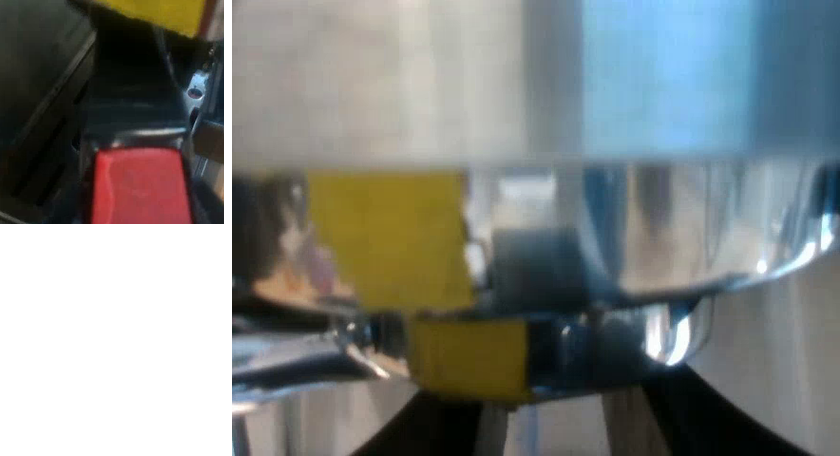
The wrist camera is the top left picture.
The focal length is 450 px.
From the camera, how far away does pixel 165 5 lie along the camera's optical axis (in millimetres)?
94

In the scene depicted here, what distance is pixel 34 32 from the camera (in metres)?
0.260

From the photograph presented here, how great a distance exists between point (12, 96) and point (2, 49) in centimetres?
3.7

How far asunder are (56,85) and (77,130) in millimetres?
40

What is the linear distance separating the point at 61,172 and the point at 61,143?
2.2 centimetres

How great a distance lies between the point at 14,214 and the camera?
24.9 centimetres

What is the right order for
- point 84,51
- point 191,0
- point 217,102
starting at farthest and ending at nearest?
1. point 84,51
2. point 217,102
3. point 191,0

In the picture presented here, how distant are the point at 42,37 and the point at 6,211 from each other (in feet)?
0.342

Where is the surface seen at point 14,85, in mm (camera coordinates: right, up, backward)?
(-56, 15, -256)

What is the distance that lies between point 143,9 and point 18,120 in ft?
0.634

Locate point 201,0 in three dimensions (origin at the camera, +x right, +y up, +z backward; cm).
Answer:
(1.8, 2.3, -9.1)

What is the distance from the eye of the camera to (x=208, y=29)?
95 millimetres

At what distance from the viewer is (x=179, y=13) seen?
0.310ft

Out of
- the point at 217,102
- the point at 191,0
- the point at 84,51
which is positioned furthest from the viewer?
the point at 84,51

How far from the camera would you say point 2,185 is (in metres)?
0.261

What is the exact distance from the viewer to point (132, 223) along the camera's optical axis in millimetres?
91

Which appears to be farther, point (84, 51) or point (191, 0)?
point (84, 51)

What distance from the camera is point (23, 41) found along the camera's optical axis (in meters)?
0.250

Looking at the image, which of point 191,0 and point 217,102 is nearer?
point 191,0

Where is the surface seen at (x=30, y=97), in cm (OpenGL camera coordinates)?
(-5.1, 0.9, -28.2)

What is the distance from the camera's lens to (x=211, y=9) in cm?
9.2

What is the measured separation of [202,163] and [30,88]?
11.8cm
